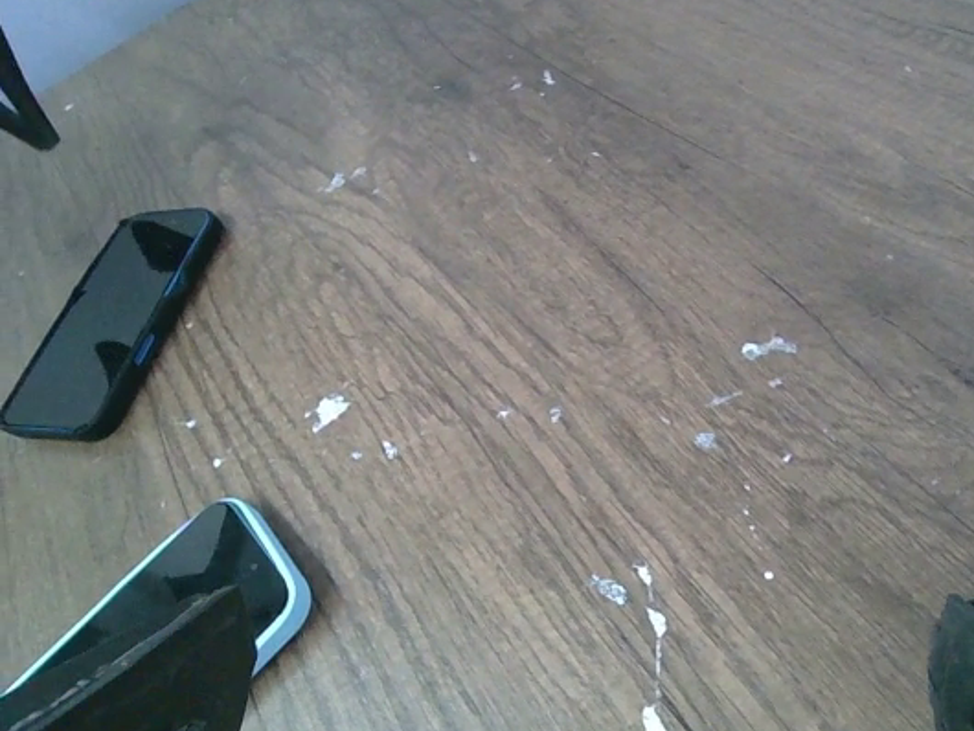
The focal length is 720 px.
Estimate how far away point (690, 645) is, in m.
0.238
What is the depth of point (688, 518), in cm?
26.1
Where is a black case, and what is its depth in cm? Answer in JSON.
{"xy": [124, 386], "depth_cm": 36.7}
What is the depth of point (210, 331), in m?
0.383
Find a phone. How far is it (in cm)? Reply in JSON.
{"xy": [83, 377], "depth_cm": 37.4}
